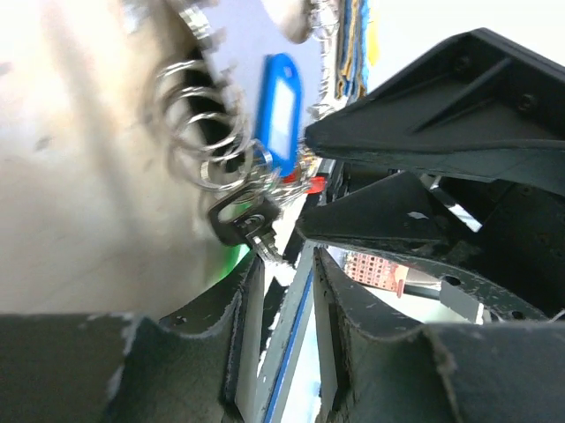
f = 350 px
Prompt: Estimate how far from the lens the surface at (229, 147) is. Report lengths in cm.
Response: 10.6 centimetres.

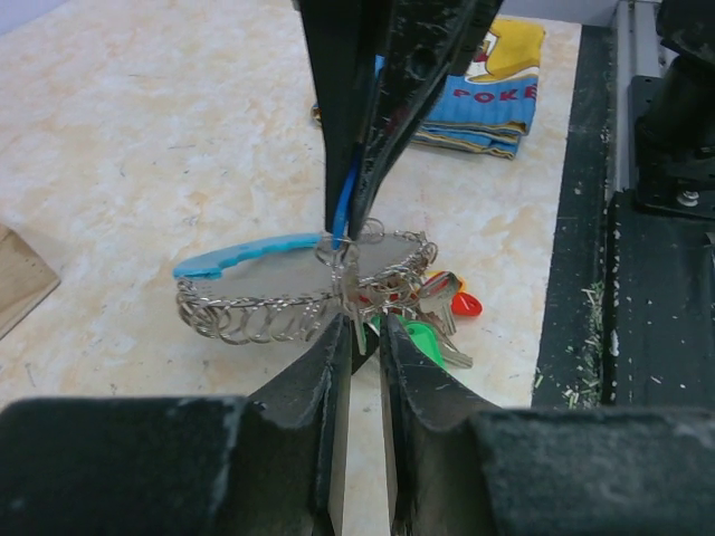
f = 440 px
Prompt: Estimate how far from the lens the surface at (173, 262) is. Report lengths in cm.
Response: 31.3 centimetres.

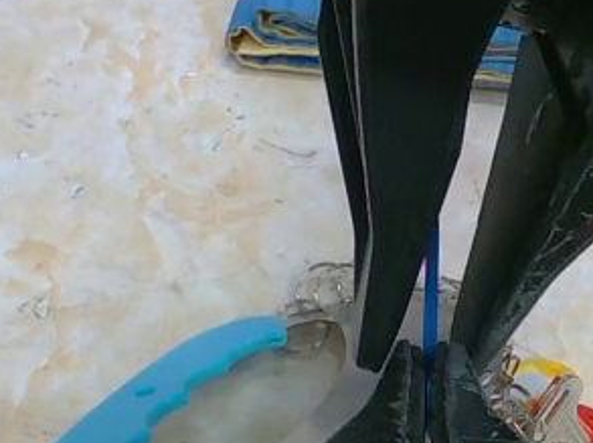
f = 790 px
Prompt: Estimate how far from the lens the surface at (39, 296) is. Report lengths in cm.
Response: 32.0 centimetres.

